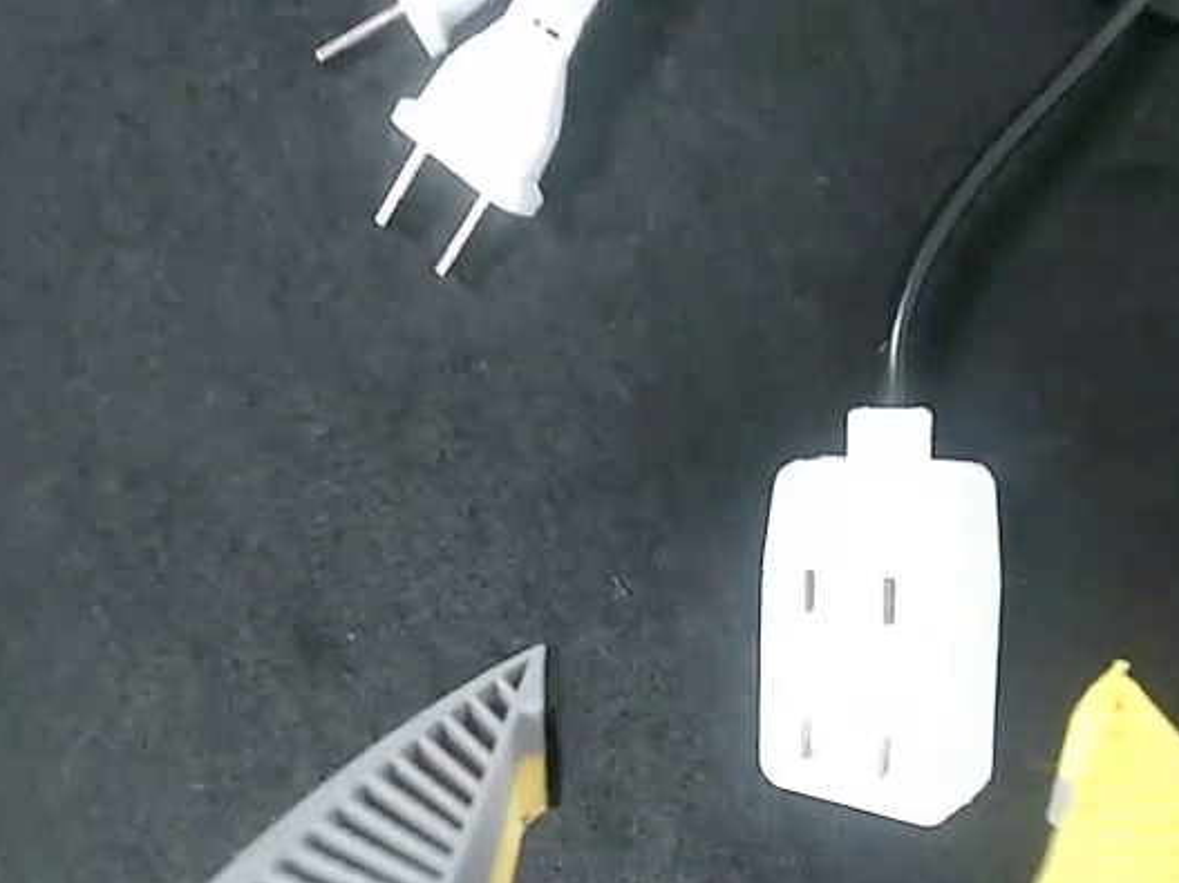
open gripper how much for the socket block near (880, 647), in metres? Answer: Approx. 0.033m
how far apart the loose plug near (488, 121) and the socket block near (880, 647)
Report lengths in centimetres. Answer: Approx. 9.5cm
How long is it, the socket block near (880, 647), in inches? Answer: Approx. 2.3in
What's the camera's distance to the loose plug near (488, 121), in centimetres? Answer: Approx. 15.0cm
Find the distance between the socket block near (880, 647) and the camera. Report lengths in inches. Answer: Approx. 5.6in
